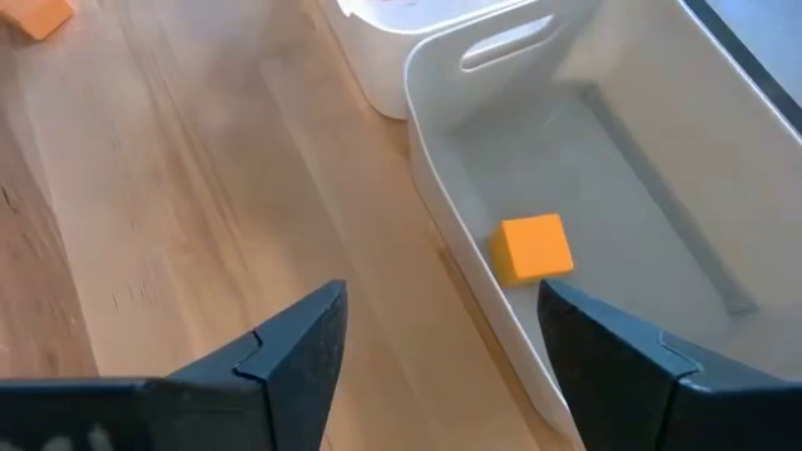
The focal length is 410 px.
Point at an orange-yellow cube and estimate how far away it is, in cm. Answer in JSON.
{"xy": [530, 251], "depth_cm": 20.0}
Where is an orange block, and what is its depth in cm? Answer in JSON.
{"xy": [34, 24], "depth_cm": 25.1}
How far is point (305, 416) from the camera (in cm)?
7.5
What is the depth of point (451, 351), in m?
0.214
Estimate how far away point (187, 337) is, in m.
0.207
